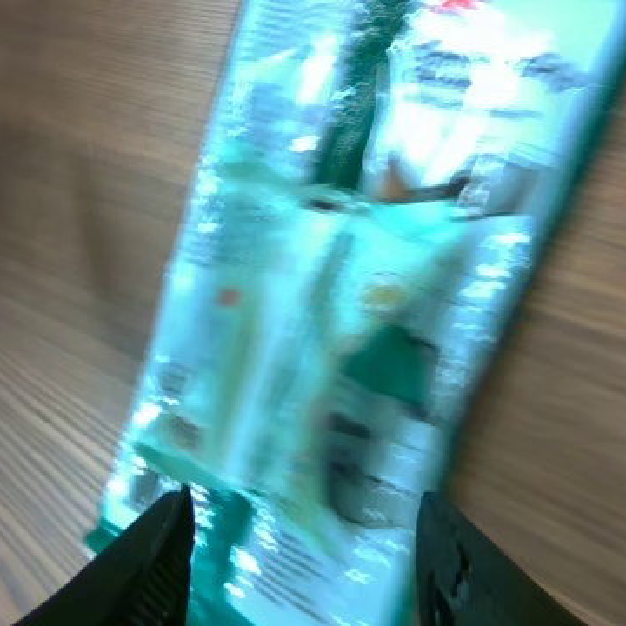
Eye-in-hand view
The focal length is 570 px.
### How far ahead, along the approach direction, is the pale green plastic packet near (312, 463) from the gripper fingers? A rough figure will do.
Approximately 8 cm.

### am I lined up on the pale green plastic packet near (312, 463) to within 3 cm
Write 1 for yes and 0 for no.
0

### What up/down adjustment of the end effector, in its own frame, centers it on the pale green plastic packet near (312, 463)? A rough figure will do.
Down 6 cm.

